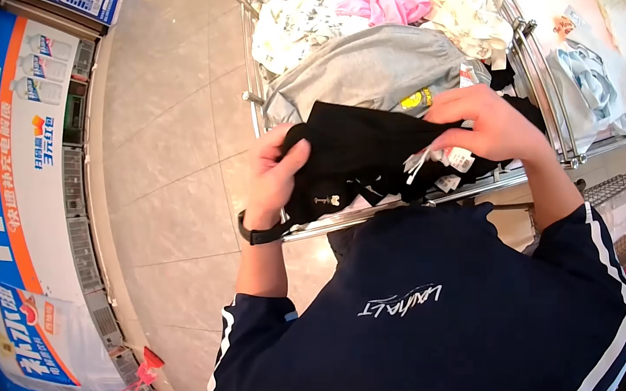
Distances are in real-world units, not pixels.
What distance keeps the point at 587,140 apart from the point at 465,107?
0.631 m

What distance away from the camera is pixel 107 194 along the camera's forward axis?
2.663 meters

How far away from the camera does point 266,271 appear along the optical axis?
381 mm

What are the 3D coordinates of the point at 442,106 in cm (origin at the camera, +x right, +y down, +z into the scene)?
(13.0, -9.2, 24.0)

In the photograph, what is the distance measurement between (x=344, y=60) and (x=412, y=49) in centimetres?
15.8

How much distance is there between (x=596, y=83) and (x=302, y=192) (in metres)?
0.870

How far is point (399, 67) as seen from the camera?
0.525m

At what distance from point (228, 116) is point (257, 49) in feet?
3.698

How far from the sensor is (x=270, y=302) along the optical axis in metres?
0.394

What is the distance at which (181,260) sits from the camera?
1.958 metres

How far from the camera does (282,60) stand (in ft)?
2.220

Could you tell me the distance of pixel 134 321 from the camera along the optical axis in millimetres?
2401

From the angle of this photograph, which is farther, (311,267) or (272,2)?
(311,267)

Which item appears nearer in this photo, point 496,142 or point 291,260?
point 496,142

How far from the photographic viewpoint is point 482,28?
0.436m

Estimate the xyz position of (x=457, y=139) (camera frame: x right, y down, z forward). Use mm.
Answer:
(150, -59, 248)

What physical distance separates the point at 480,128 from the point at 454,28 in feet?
1.473

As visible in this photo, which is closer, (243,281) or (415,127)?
(415,127)

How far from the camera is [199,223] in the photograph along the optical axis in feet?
5.902

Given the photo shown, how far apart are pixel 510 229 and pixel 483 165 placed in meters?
1.218

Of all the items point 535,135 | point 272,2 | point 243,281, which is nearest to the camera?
point 535,135

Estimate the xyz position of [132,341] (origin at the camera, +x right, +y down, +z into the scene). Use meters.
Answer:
(-2.322, 1.801, 2.406)

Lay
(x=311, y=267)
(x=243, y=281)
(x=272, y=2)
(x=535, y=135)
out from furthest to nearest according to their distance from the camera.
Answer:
(x=311, y=267) → (x=272, y=2) → (x=243, y=281) → (x=535, y=135)
